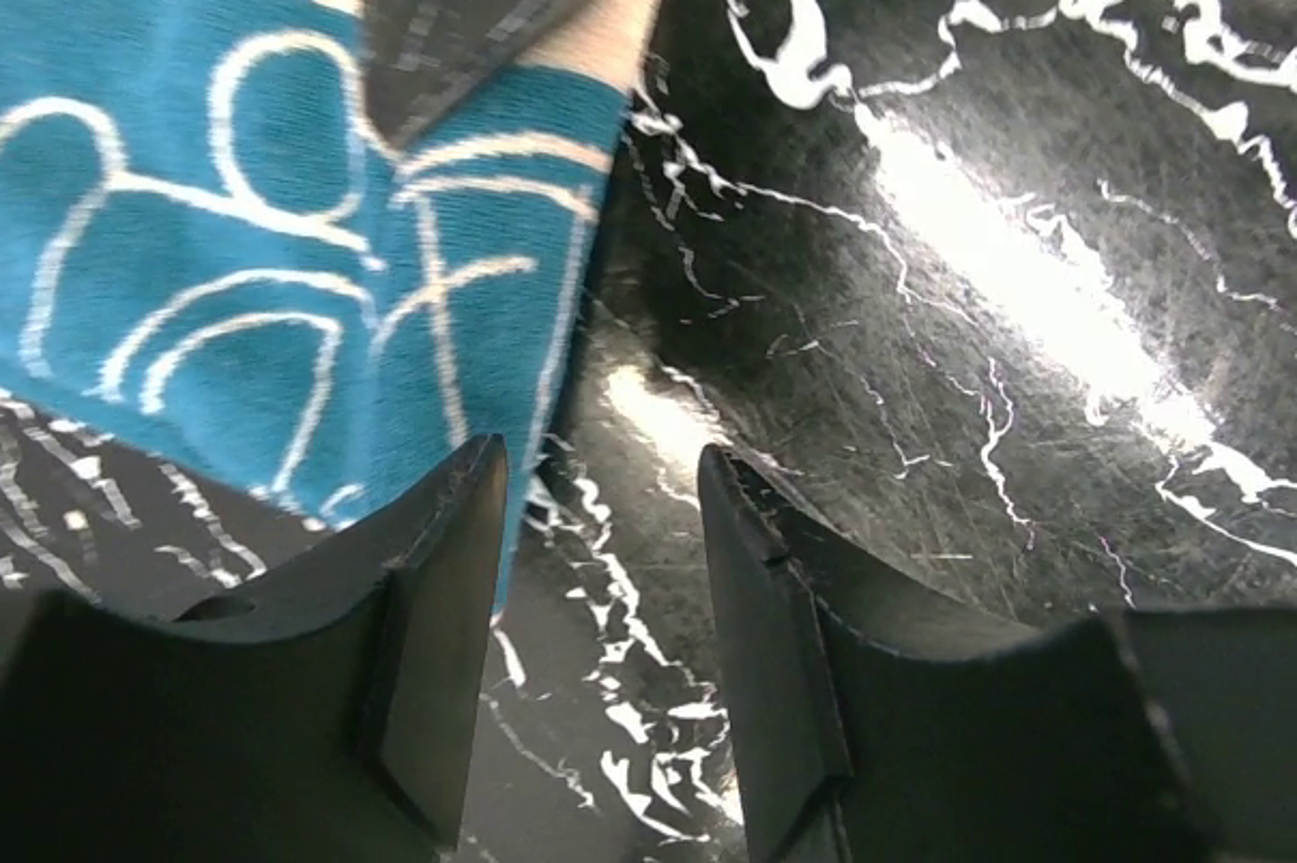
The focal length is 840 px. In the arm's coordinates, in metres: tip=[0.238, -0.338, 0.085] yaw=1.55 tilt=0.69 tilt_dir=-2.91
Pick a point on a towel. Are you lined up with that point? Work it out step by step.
Towel: at (183, 250)
Where the gripper would land, going straight down: (662, 376)
Offset right in the image ~ -0.121 m
Offset up in the image ~ 0.031 m
Image right, in the arm's axes = (cos(yaw), sin(yaw)) = (cos(1.55), sin(1.55)) = (0.021, 1.000)
Image up, in the arm's axes = (-sin(yaw), cos(yaw)) = (-1.000, 0.021)
Move = offset right * image right + offset up * image up = -0.121 * (0.021, 1.000) + 0.031 * (-1.000, 0.021) = (-0.034, -0.120) m
New position = tip + move = (0.238, -0.338) + (-0.034, -0.120) = (0.204, -0.458) m
Distance to move = sqrt((-0.034)**2 + (-0.120)**2) = 0.125 m
Lined up (within 0.02 m)? 0.125 >= 0.02, so no
